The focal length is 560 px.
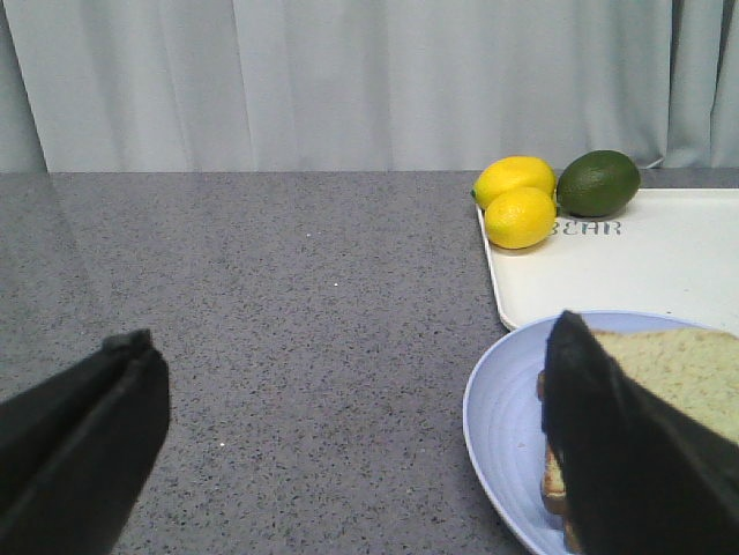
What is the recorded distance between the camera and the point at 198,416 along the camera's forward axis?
0.377 metres

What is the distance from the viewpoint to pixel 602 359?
0.291 feet

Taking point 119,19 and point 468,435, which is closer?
point 468,435

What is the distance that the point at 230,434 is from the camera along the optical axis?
0.363 m

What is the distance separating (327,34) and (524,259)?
1.154 ft

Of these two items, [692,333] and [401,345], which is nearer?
[692,333]

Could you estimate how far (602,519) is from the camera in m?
0.085

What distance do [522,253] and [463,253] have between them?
0.183ft

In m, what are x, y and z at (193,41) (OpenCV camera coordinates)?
(-0.210, -0.249, 0.675)

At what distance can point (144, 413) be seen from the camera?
9.0 cm

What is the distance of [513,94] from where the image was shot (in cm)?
69.9

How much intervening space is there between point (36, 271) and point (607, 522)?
0.592 metres

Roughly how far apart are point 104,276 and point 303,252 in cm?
18.8

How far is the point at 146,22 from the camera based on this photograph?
0.669 meters

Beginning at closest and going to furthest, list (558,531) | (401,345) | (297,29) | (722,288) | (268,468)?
(558,531), (268,468), (401,345), (722,288), (297,29)

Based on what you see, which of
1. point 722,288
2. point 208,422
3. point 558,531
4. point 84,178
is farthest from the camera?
point 84,178

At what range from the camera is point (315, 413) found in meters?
0.377

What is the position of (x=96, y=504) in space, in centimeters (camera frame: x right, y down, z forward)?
(-3.8, 3.5, 7.9)

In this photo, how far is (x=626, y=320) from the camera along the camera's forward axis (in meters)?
0.406

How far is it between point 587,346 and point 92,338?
1.474 ft

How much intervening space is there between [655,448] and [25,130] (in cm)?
85.9

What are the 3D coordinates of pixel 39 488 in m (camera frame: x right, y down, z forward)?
(-0.039, 0.028, 0.067)

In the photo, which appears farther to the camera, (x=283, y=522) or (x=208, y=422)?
(x=208, y=422)
